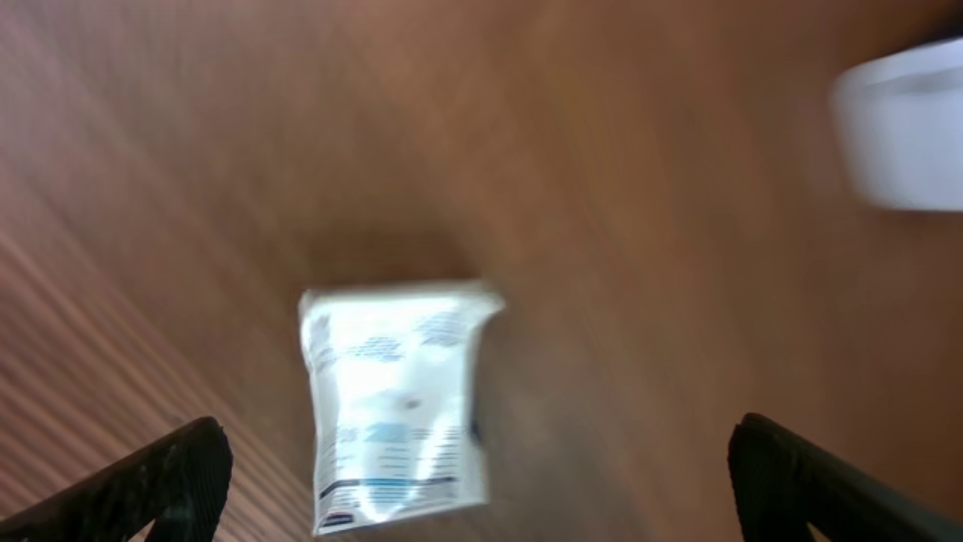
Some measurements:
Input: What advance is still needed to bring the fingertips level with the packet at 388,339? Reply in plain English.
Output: Along the gripper's pointing direction, the packet at 388,339 lies ahead of the fingertips by 3.9 inches.
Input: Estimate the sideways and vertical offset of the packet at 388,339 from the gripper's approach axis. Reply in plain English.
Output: To center the packet at 388,339 on the tool axis, the gripper moves 1.5 inches left and 1.7 inches down.
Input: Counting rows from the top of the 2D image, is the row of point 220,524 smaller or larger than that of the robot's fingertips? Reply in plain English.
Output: The row number is larger for point 220,524.
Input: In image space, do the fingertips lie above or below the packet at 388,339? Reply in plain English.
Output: In the photo, the fingertips are below the packet at 388,339.
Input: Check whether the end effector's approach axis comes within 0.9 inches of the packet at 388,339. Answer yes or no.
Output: no
